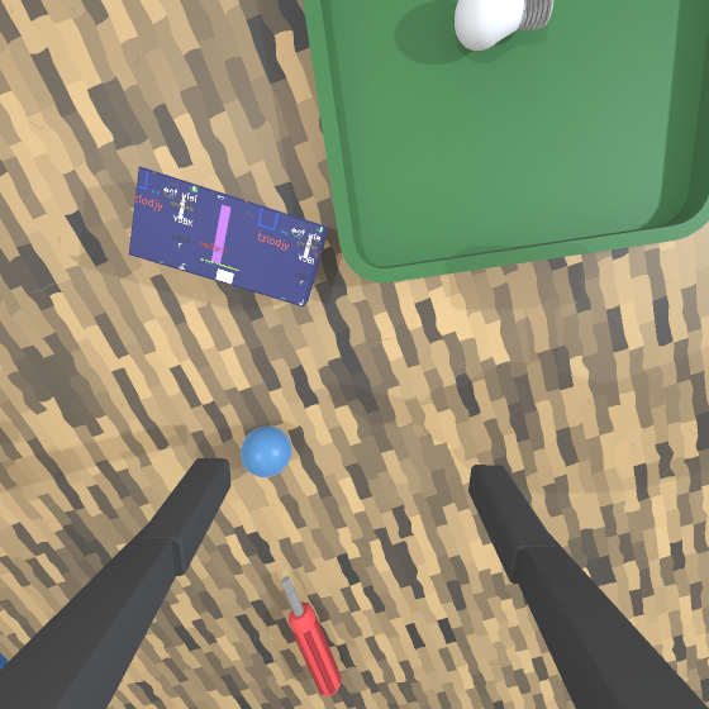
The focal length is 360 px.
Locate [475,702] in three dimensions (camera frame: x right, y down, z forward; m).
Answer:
(0.100, 0.287, 0.299)

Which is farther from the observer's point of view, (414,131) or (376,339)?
(376,339)

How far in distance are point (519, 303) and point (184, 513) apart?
186 mm

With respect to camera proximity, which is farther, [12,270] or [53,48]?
[12,270]

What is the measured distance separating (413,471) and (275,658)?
0.20 m

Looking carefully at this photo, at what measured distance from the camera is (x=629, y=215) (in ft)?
0.61

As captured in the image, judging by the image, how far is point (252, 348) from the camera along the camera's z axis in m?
0.21

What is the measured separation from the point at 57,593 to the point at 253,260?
29.0cm

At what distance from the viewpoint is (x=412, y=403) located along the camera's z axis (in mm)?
219

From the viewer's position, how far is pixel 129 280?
0.645 feet

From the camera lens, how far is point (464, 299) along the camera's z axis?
0.20m

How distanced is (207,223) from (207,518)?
123 millimetres

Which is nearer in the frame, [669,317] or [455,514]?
[669,317]

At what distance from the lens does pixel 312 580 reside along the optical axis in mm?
260

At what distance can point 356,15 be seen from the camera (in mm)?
160

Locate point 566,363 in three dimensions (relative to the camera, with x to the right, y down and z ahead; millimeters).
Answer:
(124, 6, 212)

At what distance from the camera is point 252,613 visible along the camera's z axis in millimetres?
269
